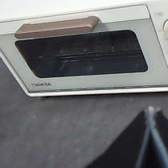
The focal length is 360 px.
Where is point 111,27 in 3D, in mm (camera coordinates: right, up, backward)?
(39, 85, -536)

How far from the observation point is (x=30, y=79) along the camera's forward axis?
0.695 meters

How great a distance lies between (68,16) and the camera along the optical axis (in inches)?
21.56

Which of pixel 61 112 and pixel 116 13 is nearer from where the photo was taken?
pixel 116 13

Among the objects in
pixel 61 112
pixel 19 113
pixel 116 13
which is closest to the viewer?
pixel 116 13

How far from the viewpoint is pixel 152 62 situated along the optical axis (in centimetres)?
56.0

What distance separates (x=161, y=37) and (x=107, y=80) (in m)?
0.148

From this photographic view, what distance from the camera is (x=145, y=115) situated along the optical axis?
122mm

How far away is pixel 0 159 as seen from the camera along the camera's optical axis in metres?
0.671

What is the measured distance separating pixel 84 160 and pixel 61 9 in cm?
23.8

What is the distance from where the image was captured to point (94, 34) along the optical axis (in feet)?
1.877

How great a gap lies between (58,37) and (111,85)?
0.121 metres

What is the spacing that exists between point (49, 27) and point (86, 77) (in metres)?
0.124

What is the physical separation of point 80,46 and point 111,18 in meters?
0.098

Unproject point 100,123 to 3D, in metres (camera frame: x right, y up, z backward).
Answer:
(0.028, -0.068, -0.638)

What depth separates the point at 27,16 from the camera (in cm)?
57.9

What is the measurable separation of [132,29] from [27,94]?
11.28 inches

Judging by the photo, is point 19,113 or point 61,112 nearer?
point 61,112

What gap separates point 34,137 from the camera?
67.8 cm

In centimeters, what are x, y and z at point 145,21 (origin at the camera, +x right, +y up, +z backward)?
(8.6, 8.9, -50.6)

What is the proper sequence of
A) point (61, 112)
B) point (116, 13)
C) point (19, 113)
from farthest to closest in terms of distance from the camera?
point (19, 113) → point (61, 112) → point (116, 13)

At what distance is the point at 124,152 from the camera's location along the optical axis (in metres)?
0.097

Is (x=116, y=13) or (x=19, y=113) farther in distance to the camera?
(x=19, y=113)
